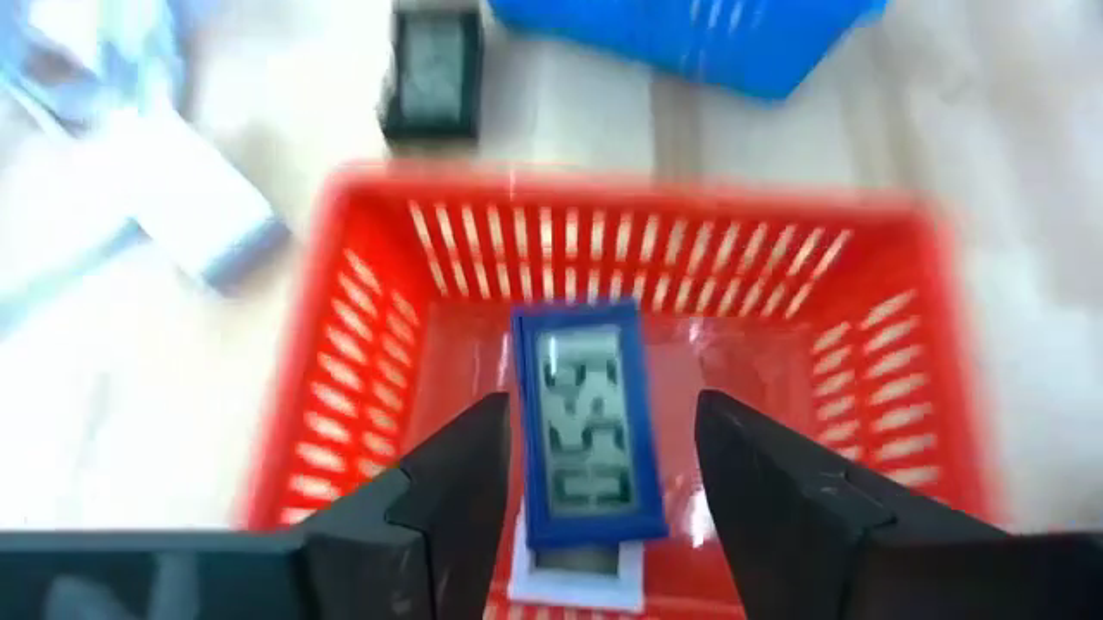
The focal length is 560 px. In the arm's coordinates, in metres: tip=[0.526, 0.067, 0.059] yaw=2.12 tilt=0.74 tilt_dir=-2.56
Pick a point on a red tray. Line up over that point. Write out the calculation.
Red tray: pixel (373, 345)
Going straight down, the gripper lands at: (601, 443)
Error right in the image ≈ -0.062 m
Error up in the image ≈ 0.026 m
Image right, in the arm's axes = (cos(yaw), sin(yaw)) = (cos(2.12), sin(2.12)) = (-0.522, 0.853)
Image up, in the arm's axes = (-sin(yaw), cos(yaw)) = (-0.853, -0.522)
Move = error right · image right + error up · image up = -0.062 · (-0.522, 0.853) + 0.026 · (-0.853, -0.522) = (0.010, -0.066) m
Goal = tip + move = (0.526, 0.067) + (0.010, -0.066) = (0.536, 0.001) m
Length of the move = √(0.010² + (-0.066)²) = 0.067 m
Lined up before the move (within 0.02 m)? 0.067 ≥ 0.02, so no
